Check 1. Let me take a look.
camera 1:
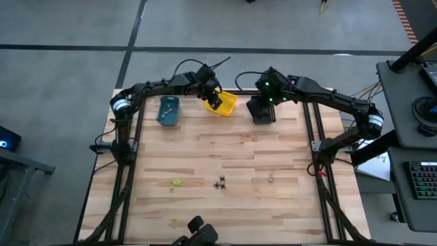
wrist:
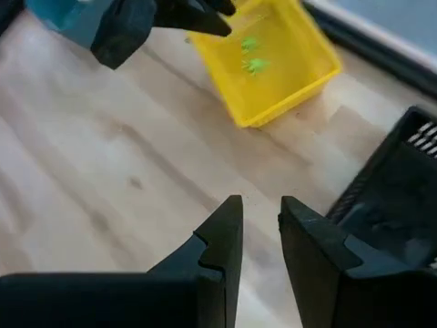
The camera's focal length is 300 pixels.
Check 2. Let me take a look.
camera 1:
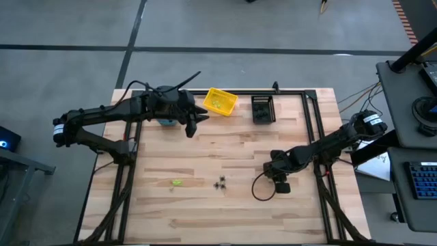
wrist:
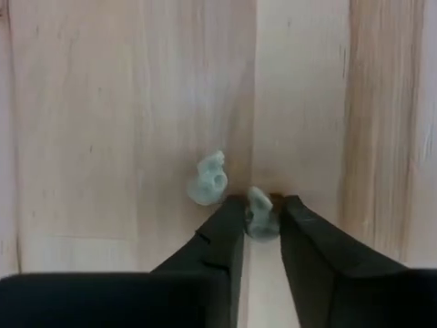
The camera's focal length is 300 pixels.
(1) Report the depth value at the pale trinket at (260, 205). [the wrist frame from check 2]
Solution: About 10.4 centimeters from the camera.
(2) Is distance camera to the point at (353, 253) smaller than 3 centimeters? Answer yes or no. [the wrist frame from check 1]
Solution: No
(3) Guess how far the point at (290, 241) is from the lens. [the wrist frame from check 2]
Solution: Around 9.1 centimeters.
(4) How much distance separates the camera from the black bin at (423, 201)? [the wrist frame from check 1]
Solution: Looks like 27.1 centimeters.
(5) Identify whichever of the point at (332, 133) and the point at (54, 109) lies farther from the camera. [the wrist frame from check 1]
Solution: The point at (54, 109) sits farther back.
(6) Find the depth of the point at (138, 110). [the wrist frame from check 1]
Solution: 39.6 centimeters or so.
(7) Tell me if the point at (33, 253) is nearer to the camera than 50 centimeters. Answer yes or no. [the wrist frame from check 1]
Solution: Yes
